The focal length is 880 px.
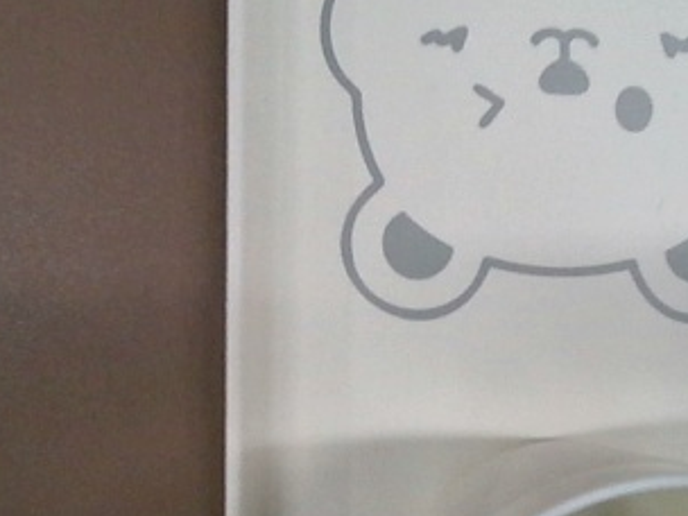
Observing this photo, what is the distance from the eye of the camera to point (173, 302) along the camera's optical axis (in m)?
0.194

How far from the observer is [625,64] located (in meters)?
0.189

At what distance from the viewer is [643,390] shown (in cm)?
18.7

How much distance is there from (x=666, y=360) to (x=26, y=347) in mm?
140

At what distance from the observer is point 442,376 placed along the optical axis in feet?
0.619

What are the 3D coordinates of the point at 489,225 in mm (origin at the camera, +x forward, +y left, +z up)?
(190, -32, 7)

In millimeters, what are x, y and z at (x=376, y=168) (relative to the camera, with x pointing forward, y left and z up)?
(191, -7, 19)

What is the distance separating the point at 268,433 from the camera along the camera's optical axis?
0.619 ft

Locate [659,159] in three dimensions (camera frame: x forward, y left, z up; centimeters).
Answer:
(18.9, -6.9, 2.1)

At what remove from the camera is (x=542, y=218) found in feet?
0.621

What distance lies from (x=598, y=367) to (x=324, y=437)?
0.062 metres

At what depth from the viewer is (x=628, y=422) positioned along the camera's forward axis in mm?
187

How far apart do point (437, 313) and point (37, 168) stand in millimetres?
92

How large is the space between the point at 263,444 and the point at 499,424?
0.168ft

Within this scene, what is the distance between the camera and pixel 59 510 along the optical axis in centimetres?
19.4

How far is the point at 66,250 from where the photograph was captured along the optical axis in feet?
0.641

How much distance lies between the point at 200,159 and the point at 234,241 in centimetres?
2.4

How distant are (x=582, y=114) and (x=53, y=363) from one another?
12.7cm
